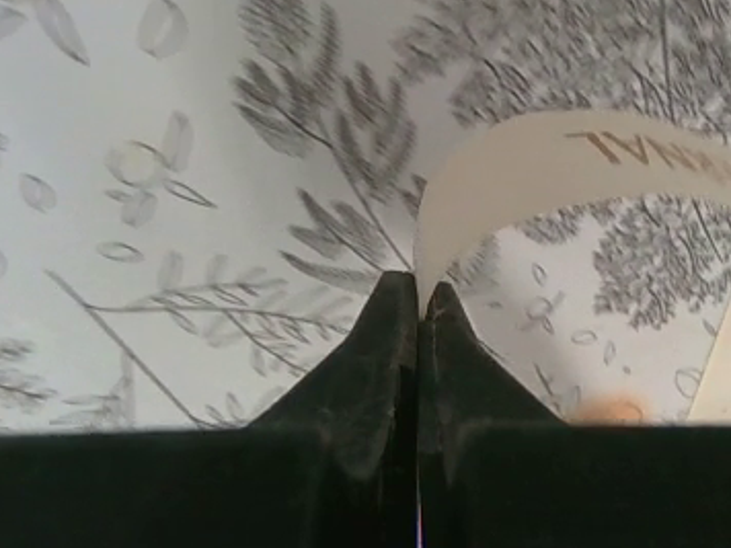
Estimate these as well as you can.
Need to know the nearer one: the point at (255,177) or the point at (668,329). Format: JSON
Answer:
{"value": "point at (255,177)"}
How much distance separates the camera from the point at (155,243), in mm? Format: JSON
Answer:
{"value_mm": 144}
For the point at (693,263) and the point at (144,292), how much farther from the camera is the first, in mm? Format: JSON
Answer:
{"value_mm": 47}
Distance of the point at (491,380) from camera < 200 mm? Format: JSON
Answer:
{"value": true}
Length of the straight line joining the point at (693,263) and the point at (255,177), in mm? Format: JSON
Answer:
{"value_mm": 116}
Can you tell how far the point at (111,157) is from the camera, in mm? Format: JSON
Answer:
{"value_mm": 132}
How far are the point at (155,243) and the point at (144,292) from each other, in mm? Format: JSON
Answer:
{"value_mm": 11}
